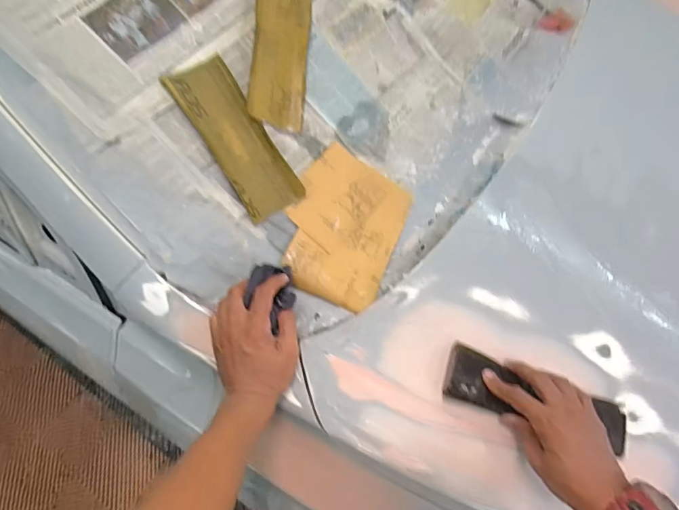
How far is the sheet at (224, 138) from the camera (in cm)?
59.1
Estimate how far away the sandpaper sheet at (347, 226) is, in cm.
62.1
